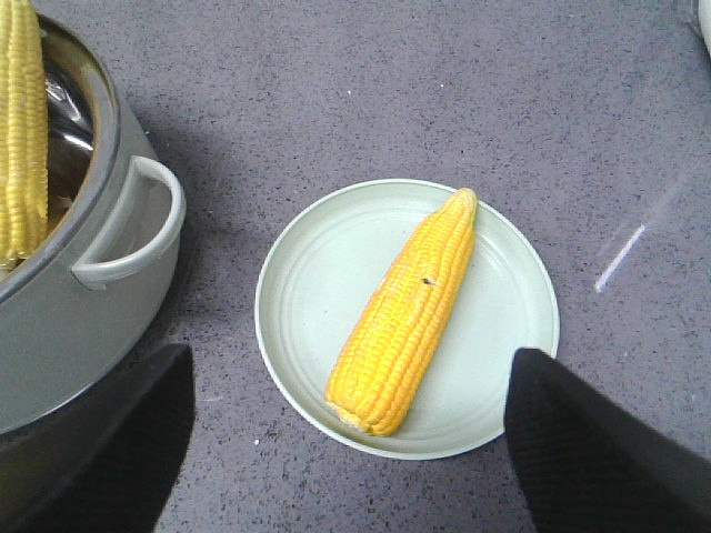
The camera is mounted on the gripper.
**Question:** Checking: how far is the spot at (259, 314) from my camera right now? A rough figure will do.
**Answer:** It's 14 inches away.

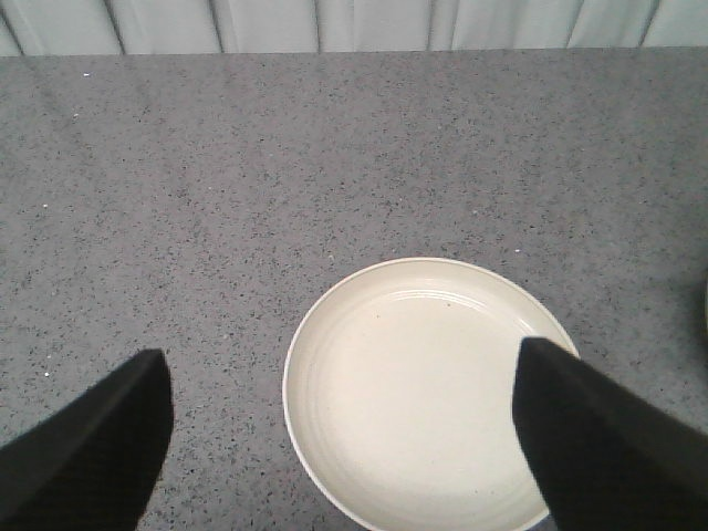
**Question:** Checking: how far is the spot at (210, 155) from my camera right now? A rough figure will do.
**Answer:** It's 22 inches away.

